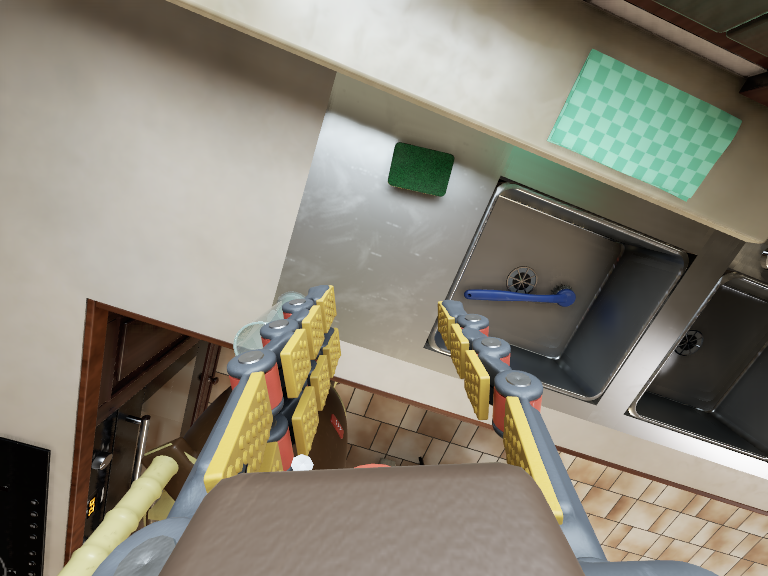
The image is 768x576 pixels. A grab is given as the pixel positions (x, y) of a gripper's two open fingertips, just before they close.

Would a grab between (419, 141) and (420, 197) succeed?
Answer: Yes

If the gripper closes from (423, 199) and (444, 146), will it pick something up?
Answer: Yes

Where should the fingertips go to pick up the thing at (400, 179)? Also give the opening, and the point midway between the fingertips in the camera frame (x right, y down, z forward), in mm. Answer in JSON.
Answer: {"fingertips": [[413, 197], [425, 142]], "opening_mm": 85, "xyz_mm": [58, -191, 522]}

